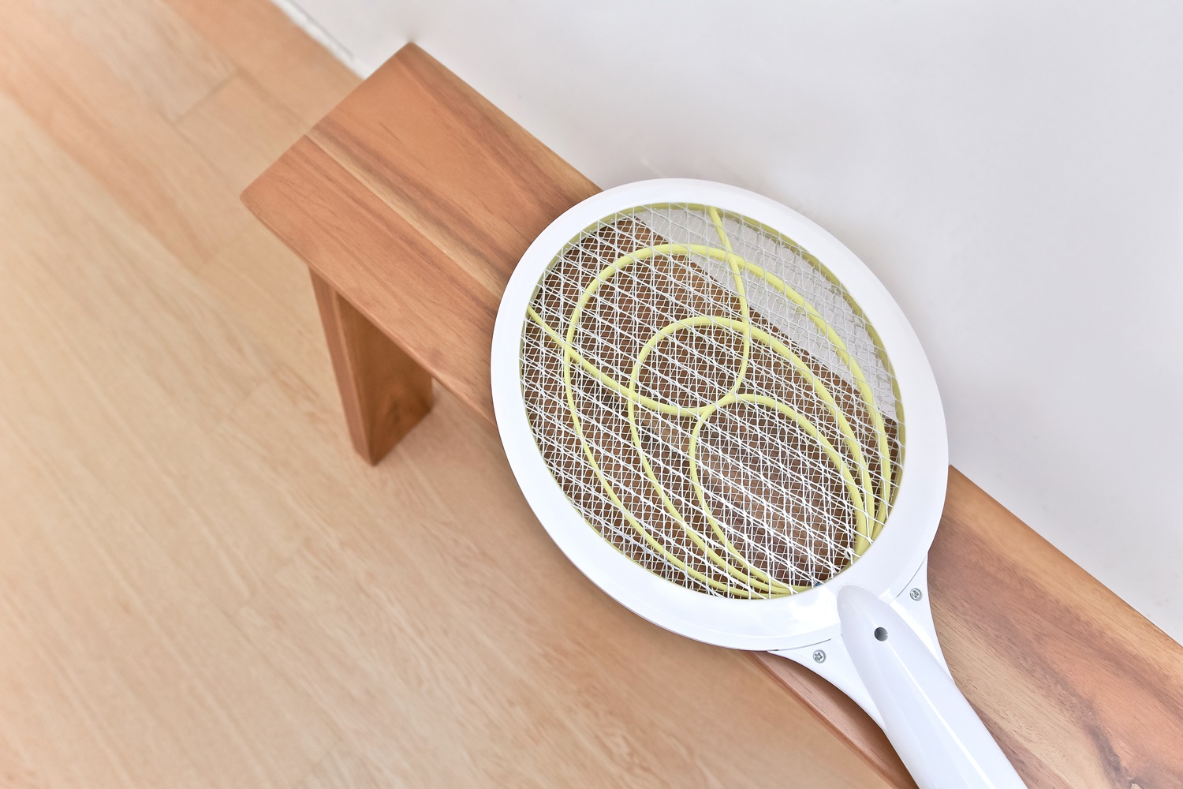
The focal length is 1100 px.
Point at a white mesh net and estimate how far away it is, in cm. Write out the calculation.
Position in the image: (714, 400)
Endpoints: (572, 241), (852, 559)
Span in the image = sqrt((852 - 572)^2 + (559 - 241)^2) = 424 px
Actual span ≈ 20.6 cm
Depth = focal length * actual span / span in the image = 1100 * 20.6 / 424 = 53.4 cm
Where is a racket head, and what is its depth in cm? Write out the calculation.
Position in the image: (669, 594)
Endpoints: (537, 239), (882, 594)
Span in the image = sqrt((882 - 537)^2 + (594 - 239)^2) = 495 px
Actual span ≈ 22.9 cm
Depth = focal length * actual span / span in the image = 1100 * 22.9 / 495 = 50.9 cm
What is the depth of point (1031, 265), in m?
0.496
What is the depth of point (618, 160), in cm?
63.8
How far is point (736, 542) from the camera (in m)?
0.522
